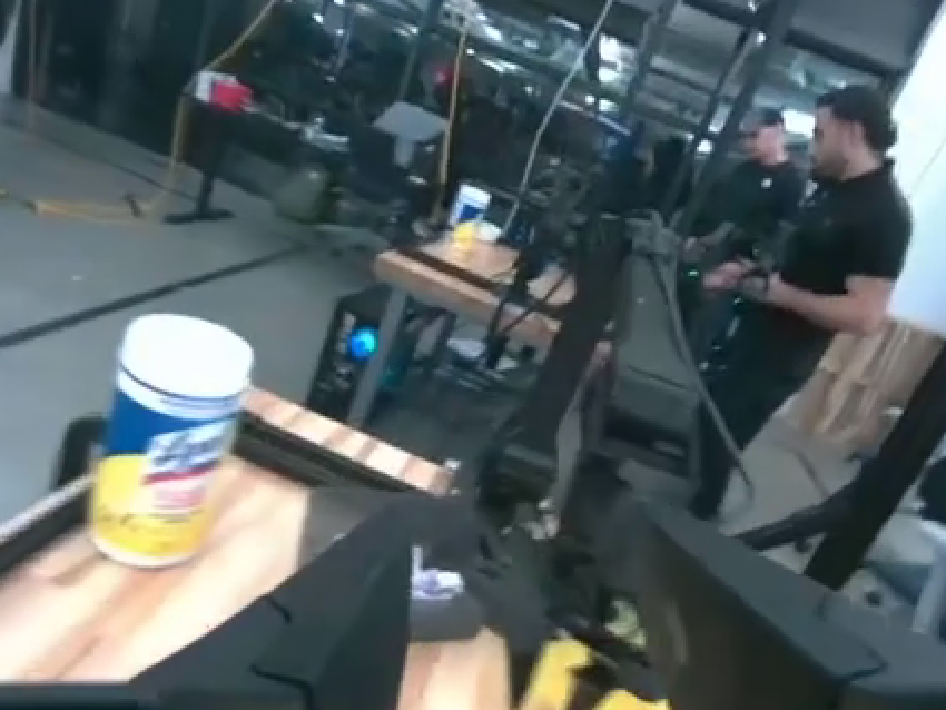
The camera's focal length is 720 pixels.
[request] The white lid — how wide is it in reality?
[reply] 0.106 m
[request] Looking at this photo, what's the depth of the white lid?
[reply] 0.606 m
